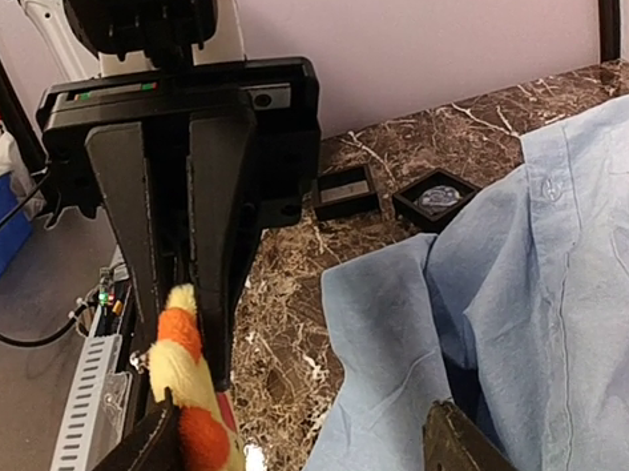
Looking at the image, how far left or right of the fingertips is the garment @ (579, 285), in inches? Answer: 4.9 in right
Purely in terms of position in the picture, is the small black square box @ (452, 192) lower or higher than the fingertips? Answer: higher
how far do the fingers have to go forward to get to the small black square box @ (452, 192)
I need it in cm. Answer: 34.7 cm
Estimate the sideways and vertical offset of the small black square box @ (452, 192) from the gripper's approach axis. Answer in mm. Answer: 149 mm right, then 105 mm down
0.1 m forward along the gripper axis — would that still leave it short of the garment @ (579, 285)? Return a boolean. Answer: false
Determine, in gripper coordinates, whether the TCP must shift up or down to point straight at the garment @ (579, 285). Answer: down
